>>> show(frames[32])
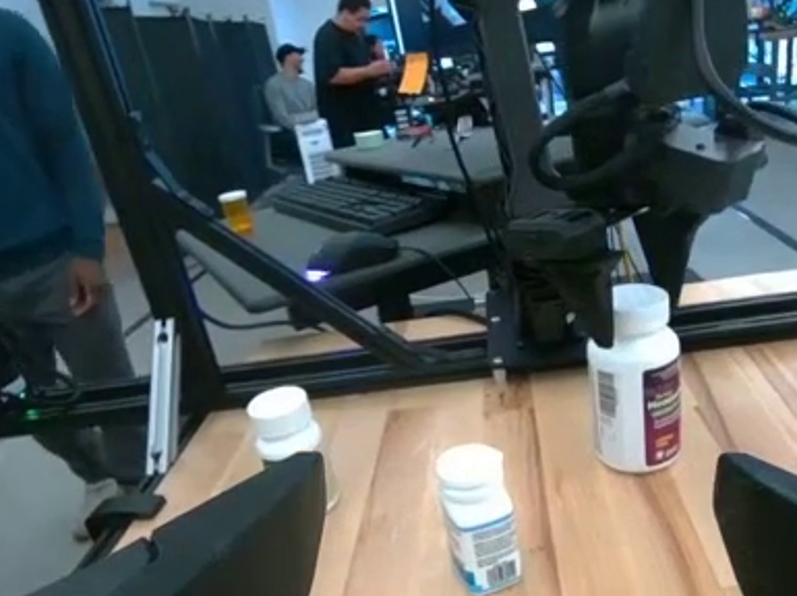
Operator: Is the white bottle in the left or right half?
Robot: right
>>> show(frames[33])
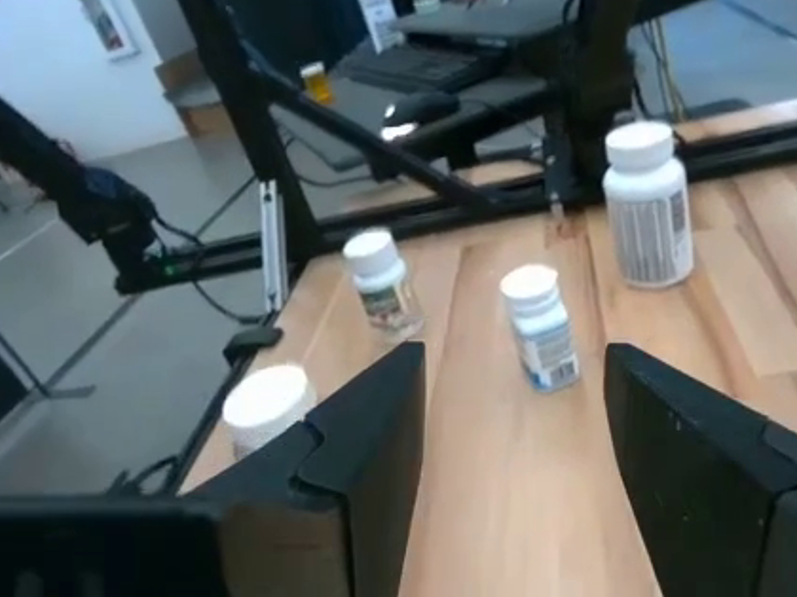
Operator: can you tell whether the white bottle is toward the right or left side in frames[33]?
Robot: right
